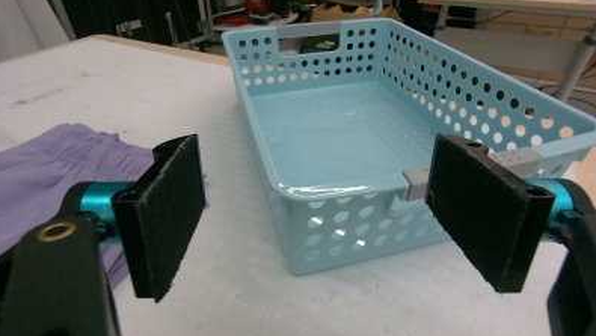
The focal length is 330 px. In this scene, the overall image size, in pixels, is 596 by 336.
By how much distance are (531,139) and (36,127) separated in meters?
0.493

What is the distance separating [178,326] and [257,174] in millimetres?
145

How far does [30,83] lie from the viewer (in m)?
0.467

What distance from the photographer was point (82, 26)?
5.218 ft

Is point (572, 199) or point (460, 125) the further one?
point (460, 125)

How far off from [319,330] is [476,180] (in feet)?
0.448

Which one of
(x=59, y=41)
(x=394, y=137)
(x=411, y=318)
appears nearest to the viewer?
(x=411, y=318)

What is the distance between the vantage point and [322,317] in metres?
0.192

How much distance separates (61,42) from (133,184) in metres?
2.062

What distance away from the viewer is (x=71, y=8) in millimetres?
1533

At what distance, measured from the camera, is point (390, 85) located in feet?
1.419

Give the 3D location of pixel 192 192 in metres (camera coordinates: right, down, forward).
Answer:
(-0.033, 0.007, 0.100)

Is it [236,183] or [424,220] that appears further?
[236,183]

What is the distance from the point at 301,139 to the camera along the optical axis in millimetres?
343

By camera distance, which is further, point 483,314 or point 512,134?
point 512,134

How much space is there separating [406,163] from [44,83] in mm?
512

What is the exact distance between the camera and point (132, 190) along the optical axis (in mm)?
73

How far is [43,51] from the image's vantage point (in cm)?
59.0

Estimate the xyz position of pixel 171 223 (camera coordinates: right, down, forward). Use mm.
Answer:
(-33, 15, 85)

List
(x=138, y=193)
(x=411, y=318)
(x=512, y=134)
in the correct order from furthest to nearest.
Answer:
(x=512, y=134)
(x=411, y=318)
(x=138, y=193)

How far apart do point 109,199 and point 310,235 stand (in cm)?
12.5

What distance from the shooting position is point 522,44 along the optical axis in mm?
1472

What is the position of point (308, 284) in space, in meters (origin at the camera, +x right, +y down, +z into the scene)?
(0.007, 0.075, 0.209)
